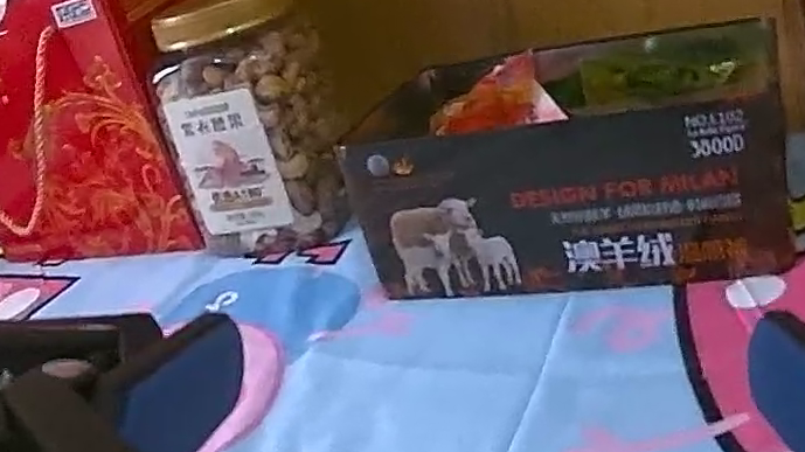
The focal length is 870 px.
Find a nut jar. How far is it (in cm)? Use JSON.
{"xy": [244, 102], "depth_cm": 47.4}
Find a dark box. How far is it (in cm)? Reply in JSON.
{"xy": [673, 192], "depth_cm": 35.8}
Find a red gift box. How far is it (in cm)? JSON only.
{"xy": [36, 76], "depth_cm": 49.1}
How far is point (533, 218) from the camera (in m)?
0.382
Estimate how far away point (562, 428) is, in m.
0.305
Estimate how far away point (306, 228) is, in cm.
50.4
